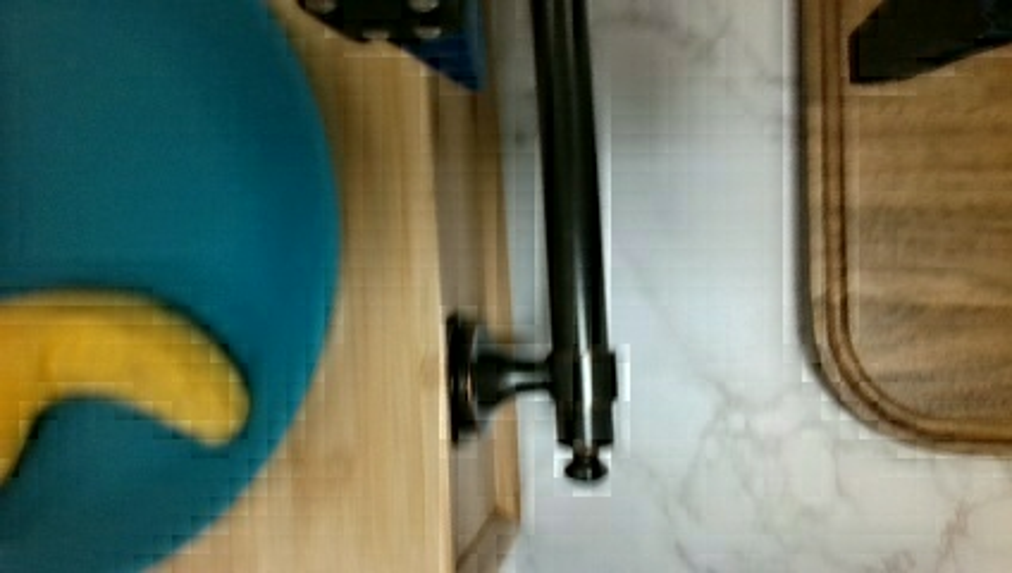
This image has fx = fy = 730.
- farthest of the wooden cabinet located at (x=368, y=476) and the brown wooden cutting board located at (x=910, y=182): The brown wooden cutting board
